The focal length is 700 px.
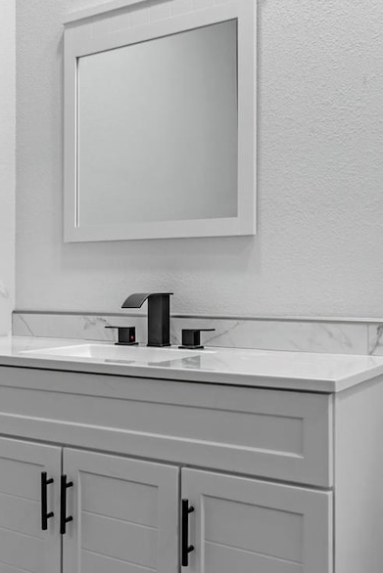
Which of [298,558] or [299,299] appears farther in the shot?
[299,299]

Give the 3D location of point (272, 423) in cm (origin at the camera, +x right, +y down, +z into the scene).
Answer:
(14, 24, 123)

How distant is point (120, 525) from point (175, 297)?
2.22ft

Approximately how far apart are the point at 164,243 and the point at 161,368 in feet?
2.06

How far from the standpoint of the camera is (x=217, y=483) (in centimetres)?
128

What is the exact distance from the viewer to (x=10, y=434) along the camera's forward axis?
5.15 feet

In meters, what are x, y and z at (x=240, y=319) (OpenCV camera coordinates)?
(0.12, 0.08, 1.78)

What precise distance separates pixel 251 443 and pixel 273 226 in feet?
2.17

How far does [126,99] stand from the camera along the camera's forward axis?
6.45 ft

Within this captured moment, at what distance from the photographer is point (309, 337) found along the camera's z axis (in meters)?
1.68

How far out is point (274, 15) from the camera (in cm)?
174

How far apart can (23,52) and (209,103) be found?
73 centimetres

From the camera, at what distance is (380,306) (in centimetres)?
161

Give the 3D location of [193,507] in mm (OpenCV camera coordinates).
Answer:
(3, 418, 1307)

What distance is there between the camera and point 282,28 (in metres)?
1.73

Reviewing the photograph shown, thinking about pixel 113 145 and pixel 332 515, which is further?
pixel 113 145

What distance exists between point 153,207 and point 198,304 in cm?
30

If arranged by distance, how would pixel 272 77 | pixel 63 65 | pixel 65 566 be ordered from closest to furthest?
1. pixel 65 566
2. pixel 272 77
3. pixel 63 65

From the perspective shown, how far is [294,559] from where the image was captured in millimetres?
1209

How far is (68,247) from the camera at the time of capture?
2081 mm

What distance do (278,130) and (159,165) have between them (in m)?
0.35

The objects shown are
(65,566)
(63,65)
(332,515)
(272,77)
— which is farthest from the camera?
(63,65)

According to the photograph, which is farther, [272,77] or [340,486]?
[272,77]
